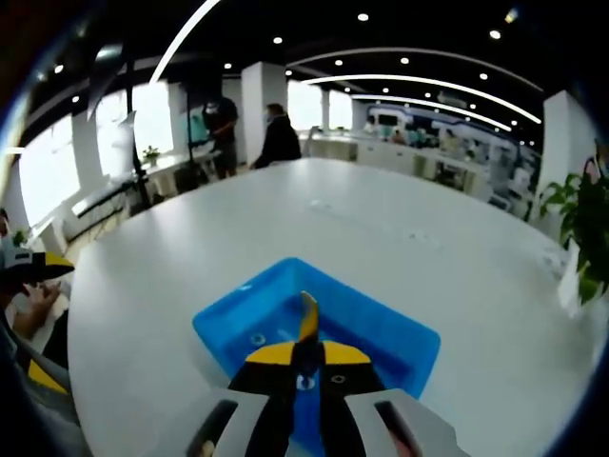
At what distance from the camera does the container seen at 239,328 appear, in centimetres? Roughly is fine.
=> 18 cm
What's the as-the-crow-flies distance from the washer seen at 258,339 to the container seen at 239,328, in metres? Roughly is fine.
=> 0.02 m
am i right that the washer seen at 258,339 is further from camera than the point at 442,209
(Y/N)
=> N
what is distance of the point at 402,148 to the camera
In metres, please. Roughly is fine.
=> 2.04 m
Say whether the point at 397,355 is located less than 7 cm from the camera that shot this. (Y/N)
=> N
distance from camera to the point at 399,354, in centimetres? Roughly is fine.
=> 15 cm
